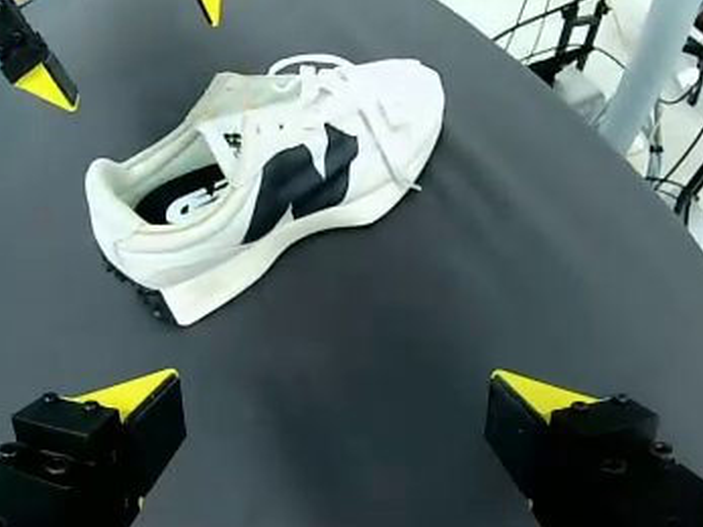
Prompt: Quick check: the shoe at (280, 161) wider than 20 cm? Answer yes or no.
Response: no

Prompt: How far is the shoe at (280, 161) from me, looking through this camera?
Response: about 25.0 cm

